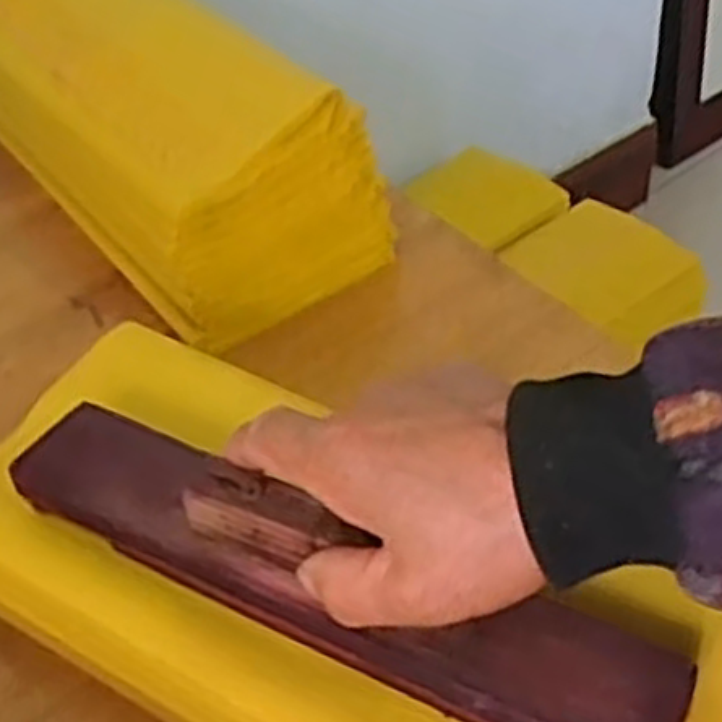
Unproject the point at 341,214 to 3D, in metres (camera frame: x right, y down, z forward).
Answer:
(-0.011, -0.079, 0.592)

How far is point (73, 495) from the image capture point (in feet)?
1.373

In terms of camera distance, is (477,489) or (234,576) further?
(234,576)

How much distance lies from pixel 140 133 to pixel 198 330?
105 mm

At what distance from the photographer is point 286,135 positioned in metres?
0.552

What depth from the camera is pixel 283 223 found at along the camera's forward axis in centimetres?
57.2

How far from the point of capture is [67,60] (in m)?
0.606

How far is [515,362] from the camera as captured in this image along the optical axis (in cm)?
56.7

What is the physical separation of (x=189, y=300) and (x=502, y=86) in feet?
2.857

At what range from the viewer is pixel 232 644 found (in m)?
0.392

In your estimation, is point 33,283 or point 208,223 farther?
point 33,283

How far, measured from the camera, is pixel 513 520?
315 mm

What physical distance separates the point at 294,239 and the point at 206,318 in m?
0.062

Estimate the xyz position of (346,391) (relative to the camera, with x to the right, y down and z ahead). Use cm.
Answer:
(-0.7, 1.5, 56.1)

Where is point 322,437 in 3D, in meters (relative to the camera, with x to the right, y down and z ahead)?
(-0.012, 0.023, 0.342)

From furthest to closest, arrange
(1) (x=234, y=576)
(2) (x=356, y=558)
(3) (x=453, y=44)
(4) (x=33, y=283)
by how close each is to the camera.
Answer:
(3) (x=453, y=44) > (4) (x=33, y=283) > (1) (x=234, y=576) > (2) (x=356, y=558)

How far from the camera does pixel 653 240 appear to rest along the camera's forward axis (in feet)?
2.972

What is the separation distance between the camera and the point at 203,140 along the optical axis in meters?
0.555

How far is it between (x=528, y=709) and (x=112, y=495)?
170 mm

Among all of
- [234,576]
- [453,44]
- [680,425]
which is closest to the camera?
[680,425]

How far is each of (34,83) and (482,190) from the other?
0.533m

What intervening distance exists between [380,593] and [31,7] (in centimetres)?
47.1

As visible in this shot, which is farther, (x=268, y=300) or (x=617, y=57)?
(x=617, y=57)
